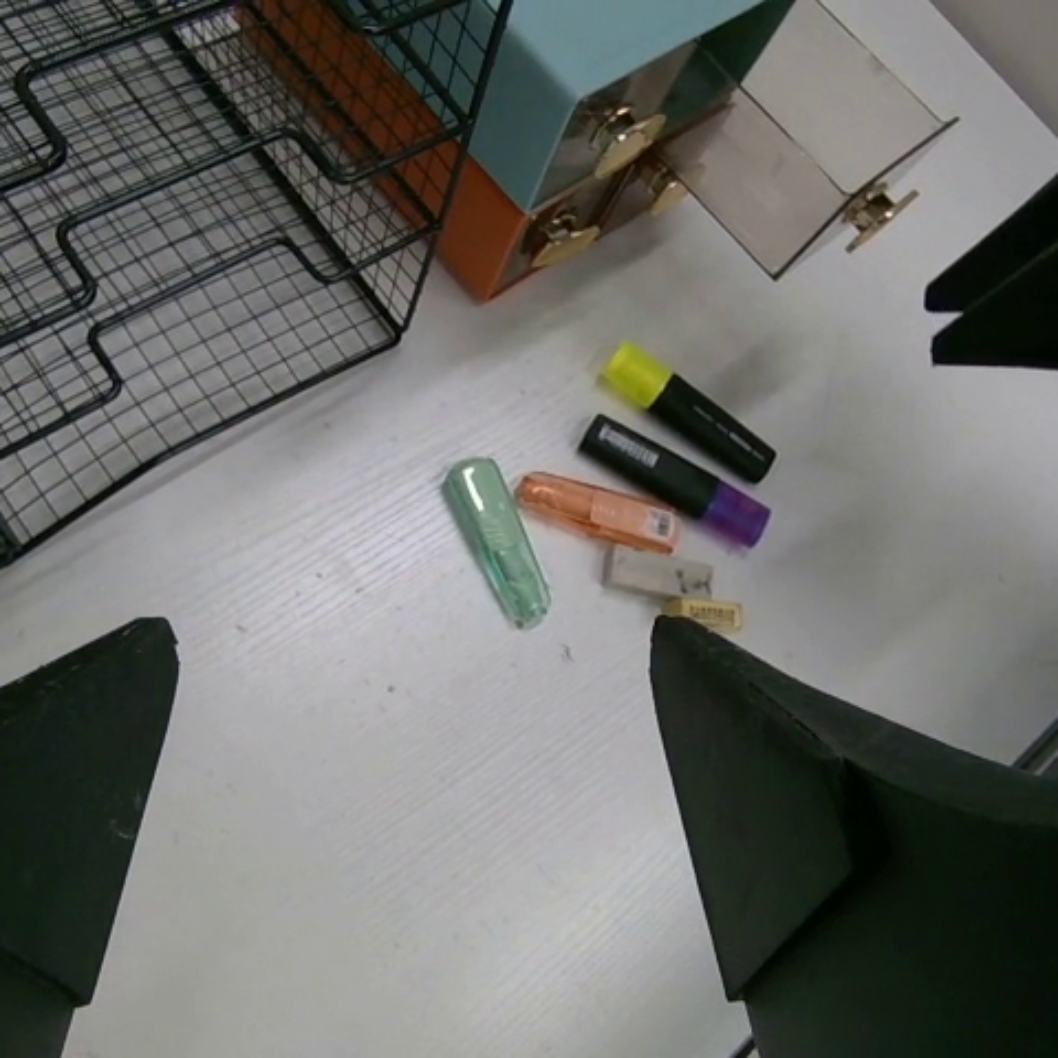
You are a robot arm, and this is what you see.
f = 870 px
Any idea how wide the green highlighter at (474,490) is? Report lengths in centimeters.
It measures about 2.6 cm.

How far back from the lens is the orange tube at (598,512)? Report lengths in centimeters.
Its depth is about 43.4 cm.

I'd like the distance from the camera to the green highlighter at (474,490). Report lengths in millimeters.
It's 423 mm away.

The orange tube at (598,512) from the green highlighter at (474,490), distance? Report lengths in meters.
Around 0.064 m.

